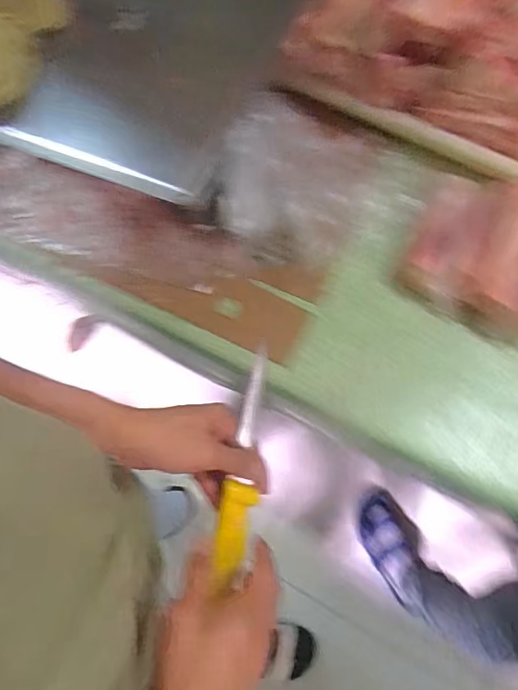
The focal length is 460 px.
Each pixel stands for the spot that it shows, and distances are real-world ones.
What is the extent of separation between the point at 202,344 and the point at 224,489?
299 millimetres

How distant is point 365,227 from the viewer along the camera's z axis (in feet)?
2.336

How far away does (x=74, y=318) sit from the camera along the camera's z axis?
1488mm

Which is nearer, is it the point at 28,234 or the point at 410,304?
the point at 410,304

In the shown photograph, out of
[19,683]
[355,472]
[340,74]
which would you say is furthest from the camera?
[355,472]

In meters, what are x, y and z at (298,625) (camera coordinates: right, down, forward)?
(0.095, 0.665, 1.225)

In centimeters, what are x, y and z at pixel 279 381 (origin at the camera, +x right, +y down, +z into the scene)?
(3.0, 4.7, 69.6)

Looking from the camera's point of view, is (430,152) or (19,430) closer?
(19,430)

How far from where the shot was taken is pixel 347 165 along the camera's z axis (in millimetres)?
735

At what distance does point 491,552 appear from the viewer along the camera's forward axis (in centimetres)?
121.5

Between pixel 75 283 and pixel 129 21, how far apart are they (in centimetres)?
40.4

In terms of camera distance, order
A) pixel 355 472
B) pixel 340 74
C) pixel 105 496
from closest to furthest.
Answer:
pixel 105 496, pixel 340 74, pixel 355 472

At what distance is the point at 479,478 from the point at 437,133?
1.788 ft

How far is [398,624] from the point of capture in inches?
47.77

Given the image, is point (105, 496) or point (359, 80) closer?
point (105, 496)

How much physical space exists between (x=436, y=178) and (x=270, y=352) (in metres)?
0.396

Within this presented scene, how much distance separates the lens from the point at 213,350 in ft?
2.374

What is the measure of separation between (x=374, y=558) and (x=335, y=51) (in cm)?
114.4

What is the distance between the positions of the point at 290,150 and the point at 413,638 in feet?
3.783

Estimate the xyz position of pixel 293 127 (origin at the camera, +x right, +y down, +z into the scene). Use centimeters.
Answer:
(5.5, -36.0, 71.3)

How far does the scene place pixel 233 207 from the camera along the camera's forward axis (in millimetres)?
707

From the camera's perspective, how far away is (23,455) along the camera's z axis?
0.331 metres

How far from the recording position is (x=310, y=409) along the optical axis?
70.0 centimetres
